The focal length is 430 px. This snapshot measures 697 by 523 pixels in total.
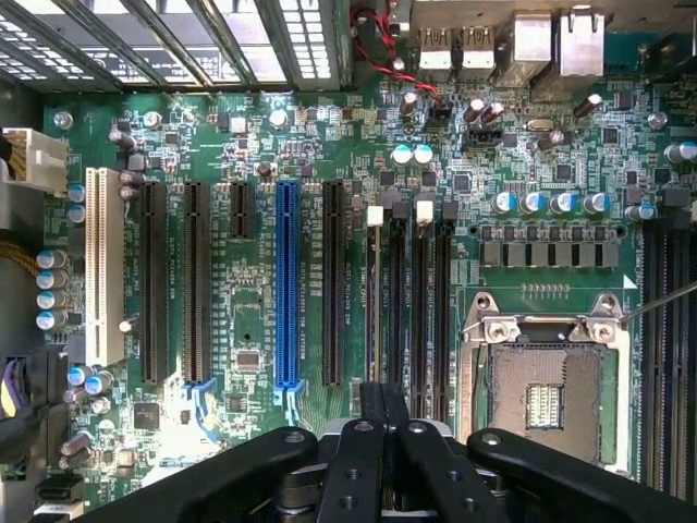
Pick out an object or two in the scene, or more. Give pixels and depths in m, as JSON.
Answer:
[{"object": "open CPU socket", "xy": [545, 381], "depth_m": 0.191}, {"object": "ram", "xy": [373, 306], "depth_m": 0.191}]

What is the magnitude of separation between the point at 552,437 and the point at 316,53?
191mm

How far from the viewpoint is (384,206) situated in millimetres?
188

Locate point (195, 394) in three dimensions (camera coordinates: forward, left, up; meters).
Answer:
(0.181, 0.065, -0.055)

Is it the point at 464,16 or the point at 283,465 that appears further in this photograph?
the point at 464,16

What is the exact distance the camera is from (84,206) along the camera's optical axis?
0.191 meters

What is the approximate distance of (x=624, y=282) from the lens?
19.1 centimetres

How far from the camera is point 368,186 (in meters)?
0.194

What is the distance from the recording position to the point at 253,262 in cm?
19.6

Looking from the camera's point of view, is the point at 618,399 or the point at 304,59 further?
the point at 618,399

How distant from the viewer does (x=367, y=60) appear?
18.3cm

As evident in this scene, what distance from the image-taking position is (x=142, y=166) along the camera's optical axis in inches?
7.66

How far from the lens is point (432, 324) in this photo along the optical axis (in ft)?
0.631

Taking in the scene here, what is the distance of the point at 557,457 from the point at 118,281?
18.1cm

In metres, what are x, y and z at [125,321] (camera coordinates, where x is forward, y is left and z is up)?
(0.187, 0.097, -0.024)

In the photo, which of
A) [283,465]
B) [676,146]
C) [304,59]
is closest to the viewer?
[283,465]

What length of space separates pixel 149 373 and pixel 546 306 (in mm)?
180

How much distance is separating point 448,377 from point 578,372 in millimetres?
59
